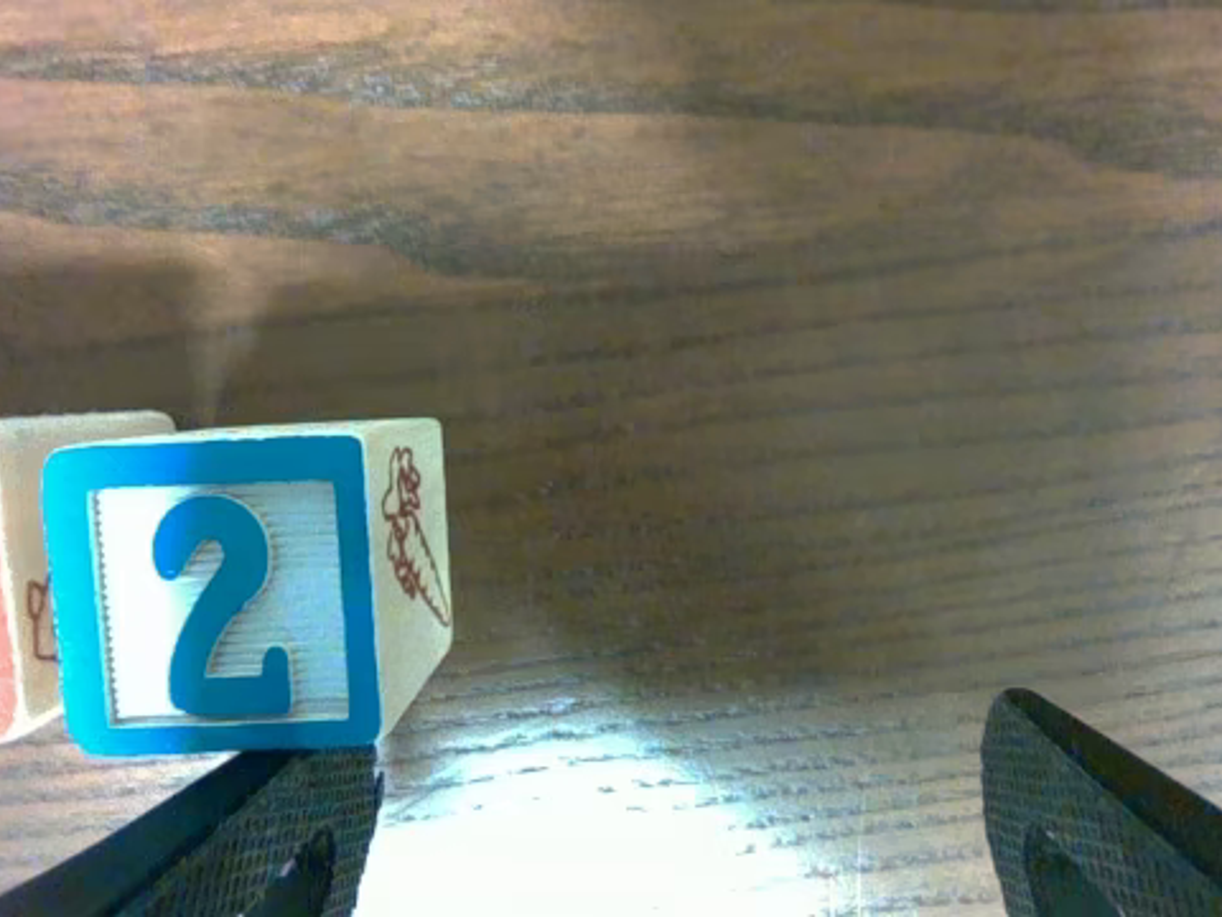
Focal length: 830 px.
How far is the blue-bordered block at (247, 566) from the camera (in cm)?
7.5
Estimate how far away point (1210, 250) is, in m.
0.106
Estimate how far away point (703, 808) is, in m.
0.110
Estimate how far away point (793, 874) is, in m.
0.111
